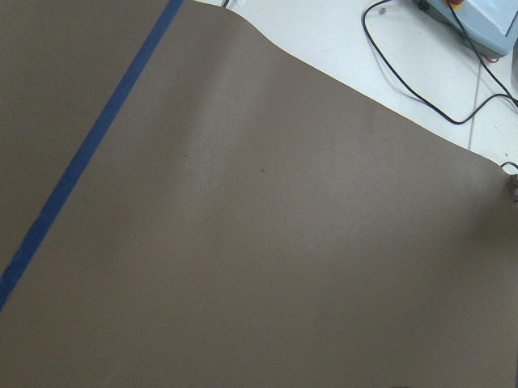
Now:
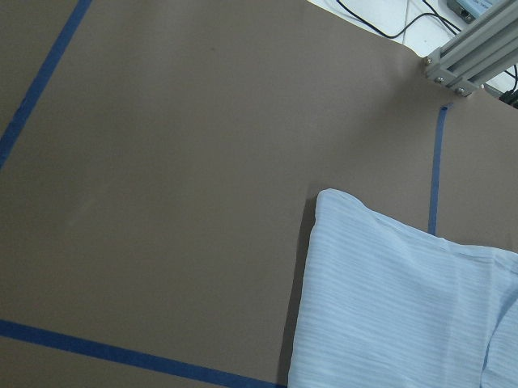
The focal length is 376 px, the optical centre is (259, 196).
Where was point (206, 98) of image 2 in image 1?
[250, 239]
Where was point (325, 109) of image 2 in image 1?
[395, 248]
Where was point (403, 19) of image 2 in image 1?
[472, 101]
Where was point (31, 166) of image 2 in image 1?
[16, 350]
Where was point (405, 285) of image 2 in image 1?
out of view
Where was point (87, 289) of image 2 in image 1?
out of view
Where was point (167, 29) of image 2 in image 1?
[209, 146]
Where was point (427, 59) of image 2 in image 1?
[516, 178]
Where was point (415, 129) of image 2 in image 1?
[501, 271]
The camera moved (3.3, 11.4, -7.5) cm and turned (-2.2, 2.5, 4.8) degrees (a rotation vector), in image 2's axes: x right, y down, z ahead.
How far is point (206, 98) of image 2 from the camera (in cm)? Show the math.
In image 1: (250, 239)
Lens distortion: small
Corrected for the turn = (250, 239) rotated by (2.2, -2.5, -4.8) degrees = (237, 226)
Shift in y = 226 - 98 = 128 px
Pixels from centre = 226 - 196 = 30 px
Depth = (focal length · move down - pixels from centre · move ahead) / shift = (376 · 11.4 - 30 · (-7.5)) / 128 = (4286.4 - (-225)) / 128 = 4511.4 / 128 = 35.2 cm
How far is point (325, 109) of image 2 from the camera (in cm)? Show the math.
In image 1: (395, 248)
Lens distortion: small
Corrected for the turn = (395, 248) rotated by (2.2, -2.5, -4.8) degrees = (379, 222)
Shift in y = 222 - 109 = 113 px
Pixels from centre = 222 - 196 = 26 px
Depth = (focal length · move down - pixels from centre · move ahead) / shift = (376 · 11.4 - 26 · (-7.5)) / 113 = (4286.4 - (-195)) / 113 = 4481.4 / 113 = 39.7 cm
